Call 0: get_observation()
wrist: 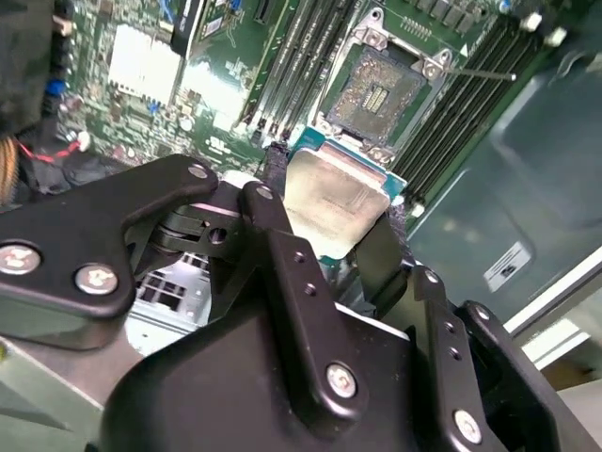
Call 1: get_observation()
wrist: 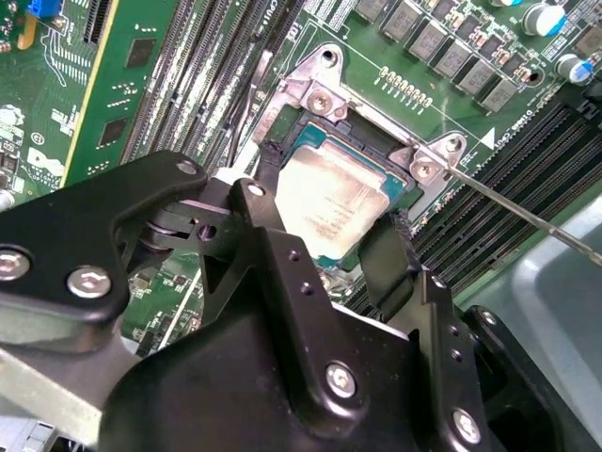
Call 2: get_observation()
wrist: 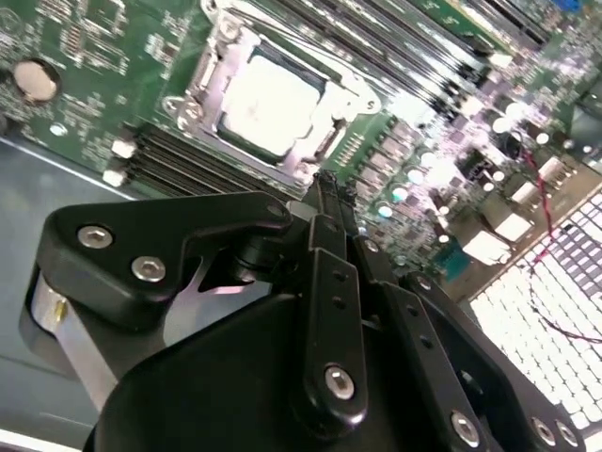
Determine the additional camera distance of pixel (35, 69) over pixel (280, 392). About 125 millimeters.
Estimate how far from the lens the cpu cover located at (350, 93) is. About 195 millimeters.
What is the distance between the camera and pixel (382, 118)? About 207 millimeters.
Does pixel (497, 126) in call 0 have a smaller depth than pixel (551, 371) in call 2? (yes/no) No.
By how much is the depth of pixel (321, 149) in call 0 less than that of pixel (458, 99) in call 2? 53 millimeters.
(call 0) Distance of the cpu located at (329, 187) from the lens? About 141 millimeters.
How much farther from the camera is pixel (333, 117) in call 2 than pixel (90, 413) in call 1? 151 millimeters.
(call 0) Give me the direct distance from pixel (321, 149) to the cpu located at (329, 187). About 15 millimeters.
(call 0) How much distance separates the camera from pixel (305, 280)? About 80 millimeters.
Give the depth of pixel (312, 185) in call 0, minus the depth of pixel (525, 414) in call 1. 50 millimeters.
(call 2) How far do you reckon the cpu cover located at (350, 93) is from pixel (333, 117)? About 16 millimeters.
